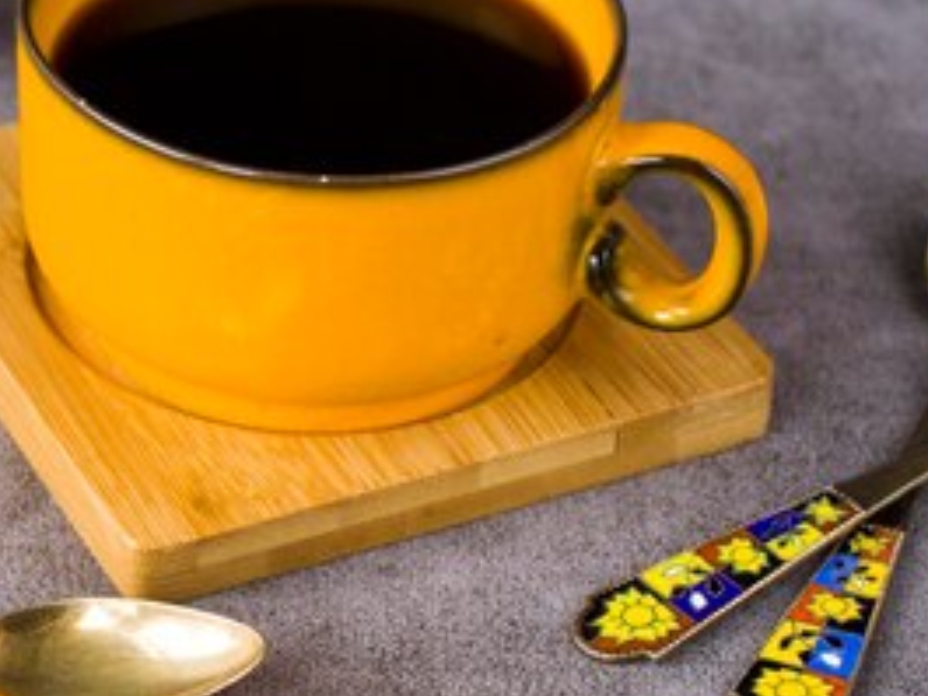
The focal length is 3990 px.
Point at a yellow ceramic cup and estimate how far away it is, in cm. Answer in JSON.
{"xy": [348, 243], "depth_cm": 52.4}
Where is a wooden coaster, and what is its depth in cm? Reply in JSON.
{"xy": [264, 477], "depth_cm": 54.4}
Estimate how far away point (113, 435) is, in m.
0.550
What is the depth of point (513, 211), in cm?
53.0
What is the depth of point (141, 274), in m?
0.537
